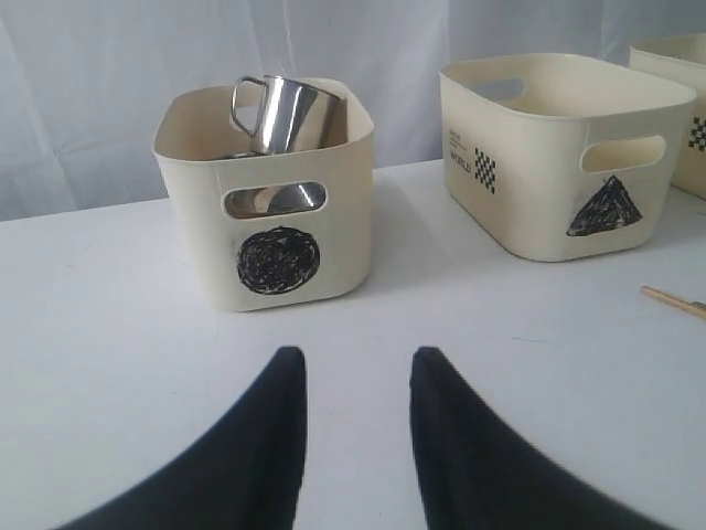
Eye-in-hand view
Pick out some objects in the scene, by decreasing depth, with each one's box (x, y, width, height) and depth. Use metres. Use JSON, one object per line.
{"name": "cream plastic storage bin", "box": [630, 33, 76, 166], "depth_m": 0.703}
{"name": "silver metal cup", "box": [232, 75, 109, 80], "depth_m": 0.541}
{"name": "cream plastic storage bin", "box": [440, 53, 256, 209], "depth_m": 0.447}
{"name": "cream plastic storage bin", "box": [153, 78, 221, 233], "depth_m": 0.437}
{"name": "wooden stick", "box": [641, 286, 65, 34], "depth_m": 0.434}

